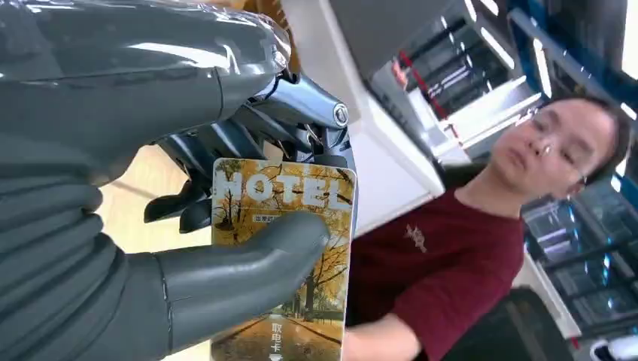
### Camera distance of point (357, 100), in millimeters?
369 millimeters, roughly.

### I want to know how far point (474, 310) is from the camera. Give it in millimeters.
552 millimeters or so.

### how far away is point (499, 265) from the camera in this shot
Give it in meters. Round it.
The camera is 0.59 meters from point (499, 265).

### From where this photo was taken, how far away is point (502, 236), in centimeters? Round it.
Around 61 centimeters.

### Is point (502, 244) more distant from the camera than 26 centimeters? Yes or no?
yes

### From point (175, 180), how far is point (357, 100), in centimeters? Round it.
Roughly 26 centimeters.

